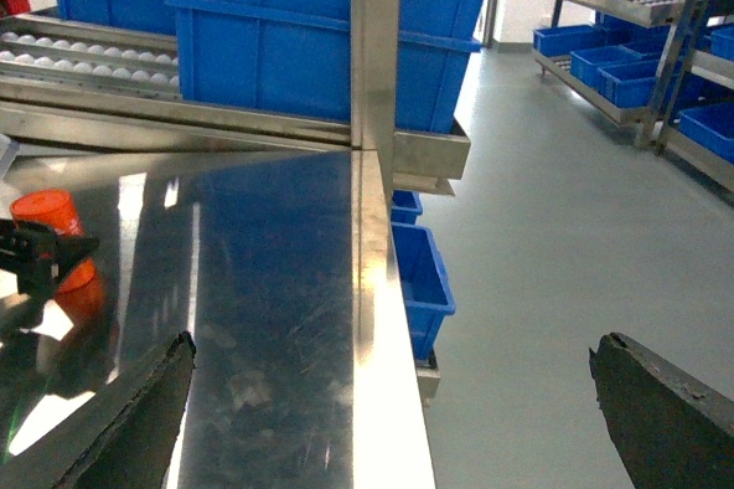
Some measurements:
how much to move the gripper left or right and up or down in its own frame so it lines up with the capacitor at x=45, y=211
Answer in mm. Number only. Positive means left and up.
(+266, -121)
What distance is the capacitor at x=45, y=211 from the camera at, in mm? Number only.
415
